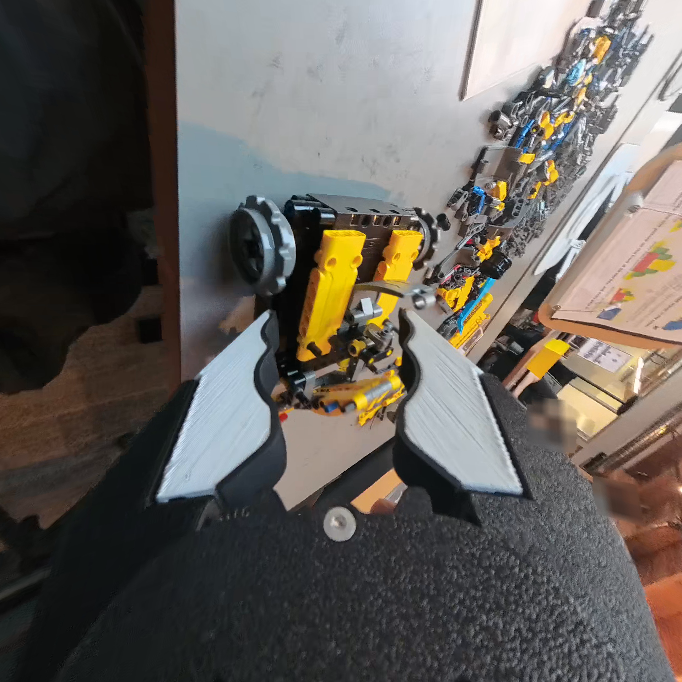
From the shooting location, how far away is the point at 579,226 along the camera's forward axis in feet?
1.77

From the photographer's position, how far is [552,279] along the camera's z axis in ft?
6.37

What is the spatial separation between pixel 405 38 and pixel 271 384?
165mm

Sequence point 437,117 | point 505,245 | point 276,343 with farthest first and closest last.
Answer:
1. point 505,245
2. point 437,117
3. point 276,343

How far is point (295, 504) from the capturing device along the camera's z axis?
18.64 inches

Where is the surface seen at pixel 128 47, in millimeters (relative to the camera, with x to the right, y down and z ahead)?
(-137, -189, 184)

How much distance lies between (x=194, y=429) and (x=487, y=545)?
0.07 metres

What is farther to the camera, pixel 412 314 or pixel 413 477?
pixel 412 314

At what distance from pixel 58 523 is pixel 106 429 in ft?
0.90

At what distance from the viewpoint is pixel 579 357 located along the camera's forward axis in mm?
4197

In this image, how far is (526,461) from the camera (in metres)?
0.07

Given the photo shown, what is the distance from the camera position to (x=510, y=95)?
201 millimetres

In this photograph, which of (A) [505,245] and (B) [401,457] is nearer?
(B) [401,457]

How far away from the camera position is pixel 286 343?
0.526ft

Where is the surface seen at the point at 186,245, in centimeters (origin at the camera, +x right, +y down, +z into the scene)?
(-6.6, -4.1, 12.2)

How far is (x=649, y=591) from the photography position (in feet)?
11.56

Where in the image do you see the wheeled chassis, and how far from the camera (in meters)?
(332,273), 0.131 meters

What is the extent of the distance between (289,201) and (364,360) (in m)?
0.09
